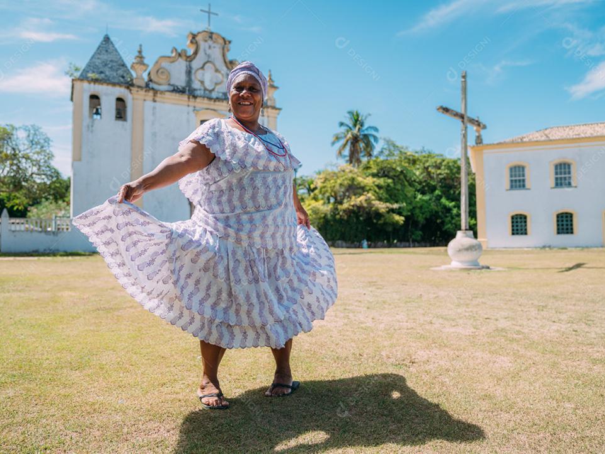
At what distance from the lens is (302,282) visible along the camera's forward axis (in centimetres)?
253

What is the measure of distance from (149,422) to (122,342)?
1626mm

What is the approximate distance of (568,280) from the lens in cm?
799

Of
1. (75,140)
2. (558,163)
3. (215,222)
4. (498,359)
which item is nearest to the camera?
(215,222)

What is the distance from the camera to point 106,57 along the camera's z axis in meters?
20.6

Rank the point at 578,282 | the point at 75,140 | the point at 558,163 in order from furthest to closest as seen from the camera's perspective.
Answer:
the point at 558,163 > the point at 75,140 > the point at 578,282

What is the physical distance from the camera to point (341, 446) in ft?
6.22

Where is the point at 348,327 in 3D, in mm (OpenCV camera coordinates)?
(441, 971, 4199)

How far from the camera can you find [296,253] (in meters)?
2.63

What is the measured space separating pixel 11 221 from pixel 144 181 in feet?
63.3

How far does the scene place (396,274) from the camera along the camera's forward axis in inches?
372

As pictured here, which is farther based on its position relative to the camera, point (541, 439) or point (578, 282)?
point (578, 282)

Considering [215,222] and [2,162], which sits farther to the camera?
[2,162]

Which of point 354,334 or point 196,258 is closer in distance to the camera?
point 196,258

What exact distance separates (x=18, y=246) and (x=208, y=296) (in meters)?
19.3

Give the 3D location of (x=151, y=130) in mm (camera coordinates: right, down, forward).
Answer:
(-7033, -4476, 20200)

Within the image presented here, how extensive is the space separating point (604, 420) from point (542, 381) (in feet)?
1.78

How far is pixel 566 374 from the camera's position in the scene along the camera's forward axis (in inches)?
109

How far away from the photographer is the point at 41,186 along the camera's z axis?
886 inches

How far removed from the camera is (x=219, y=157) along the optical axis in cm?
234

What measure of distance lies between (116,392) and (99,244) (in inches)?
34.1

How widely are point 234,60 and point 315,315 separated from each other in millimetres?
22189

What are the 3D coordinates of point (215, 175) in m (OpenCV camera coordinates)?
(-0.48, -0.28, 2.38)
